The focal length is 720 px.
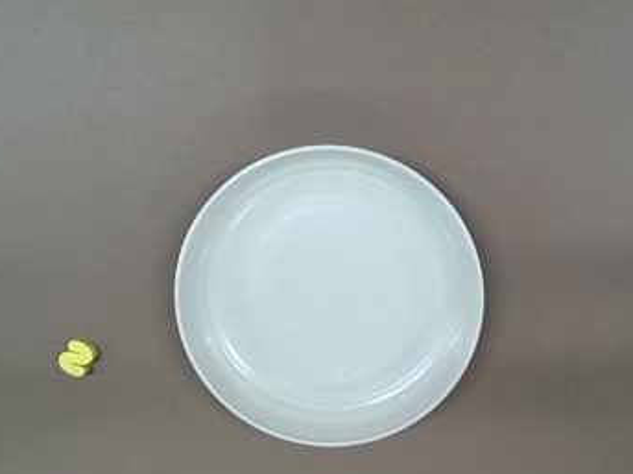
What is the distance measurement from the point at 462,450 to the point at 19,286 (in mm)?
325

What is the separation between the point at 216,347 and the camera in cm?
48.4

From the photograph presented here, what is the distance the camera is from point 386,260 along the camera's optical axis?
47.1cm

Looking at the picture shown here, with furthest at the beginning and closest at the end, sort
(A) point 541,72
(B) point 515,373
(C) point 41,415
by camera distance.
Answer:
(C) point 41,415 → (B) point 515,373 → (A) point 541,72

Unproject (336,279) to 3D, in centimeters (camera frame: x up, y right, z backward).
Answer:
(-2.8, 1.4, -47.6)

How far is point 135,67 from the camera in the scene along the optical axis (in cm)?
47.3

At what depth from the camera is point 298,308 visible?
48.2 cm

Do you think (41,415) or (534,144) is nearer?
(534,144)

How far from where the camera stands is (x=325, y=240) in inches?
18.64

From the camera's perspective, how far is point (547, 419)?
18.88 inches

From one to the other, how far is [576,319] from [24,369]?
1.255 ft

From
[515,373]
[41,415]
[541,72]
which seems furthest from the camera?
[41,415]

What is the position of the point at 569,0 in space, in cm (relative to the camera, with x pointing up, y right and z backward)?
(14.8, 15.8, -44.0)

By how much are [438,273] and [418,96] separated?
11.5 centimetres

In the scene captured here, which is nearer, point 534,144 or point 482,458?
point 534,144

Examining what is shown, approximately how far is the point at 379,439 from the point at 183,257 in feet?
0.578

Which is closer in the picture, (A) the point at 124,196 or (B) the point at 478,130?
(B) the point at 478,130

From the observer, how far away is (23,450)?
1.711 ft

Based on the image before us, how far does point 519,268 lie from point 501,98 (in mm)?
112

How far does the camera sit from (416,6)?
45.0cm

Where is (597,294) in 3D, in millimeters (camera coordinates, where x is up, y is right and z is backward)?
(-38, 188, -464)

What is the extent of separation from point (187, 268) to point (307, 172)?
0.322ft

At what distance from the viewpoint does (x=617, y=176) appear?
45.2 cm
